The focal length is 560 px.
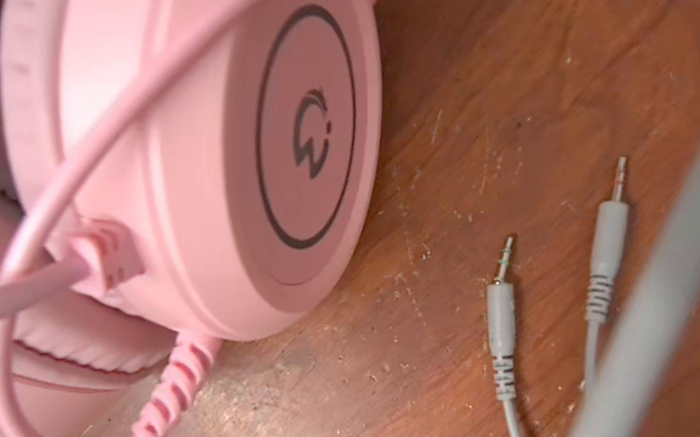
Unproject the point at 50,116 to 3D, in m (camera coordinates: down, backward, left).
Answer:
(-0.015, -0.107, 0.051)

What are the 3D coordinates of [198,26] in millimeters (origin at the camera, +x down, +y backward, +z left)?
(-28, -101, 24)

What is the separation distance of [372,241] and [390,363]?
38mm

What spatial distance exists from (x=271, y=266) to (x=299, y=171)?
0.89 inches

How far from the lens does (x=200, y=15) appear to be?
0.336 ft

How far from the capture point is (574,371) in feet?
0.550

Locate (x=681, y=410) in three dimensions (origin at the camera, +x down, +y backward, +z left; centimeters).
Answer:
(5.5, -15.8, -10.2)

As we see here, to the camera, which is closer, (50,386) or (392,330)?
(50,386)

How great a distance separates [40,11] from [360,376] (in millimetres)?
126

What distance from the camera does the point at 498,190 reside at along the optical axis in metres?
0.181

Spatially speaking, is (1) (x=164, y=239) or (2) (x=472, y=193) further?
(2) (x=472, y=193)

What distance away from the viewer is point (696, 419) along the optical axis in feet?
0.513

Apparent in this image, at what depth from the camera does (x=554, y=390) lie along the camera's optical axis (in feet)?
0.552

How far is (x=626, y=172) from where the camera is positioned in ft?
0.561

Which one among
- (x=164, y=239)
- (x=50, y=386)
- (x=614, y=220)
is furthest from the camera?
(x=614, y=220)

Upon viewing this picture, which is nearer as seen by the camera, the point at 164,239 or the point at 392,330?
the point at 164,239

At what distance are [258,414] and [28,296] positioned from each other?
4.47 inches

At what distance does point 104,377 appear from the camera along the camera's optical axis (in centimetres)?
14.0

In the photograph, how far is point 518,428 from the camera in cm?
16.8

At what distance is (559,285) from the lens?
0.172m

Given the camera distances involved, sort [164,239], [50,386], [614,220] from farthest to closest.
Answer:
[614,220] > [50,386] > [164,239]

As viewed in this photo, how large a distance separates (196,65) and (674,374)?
6.04 inches

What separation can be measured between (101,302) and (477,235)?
0.109m
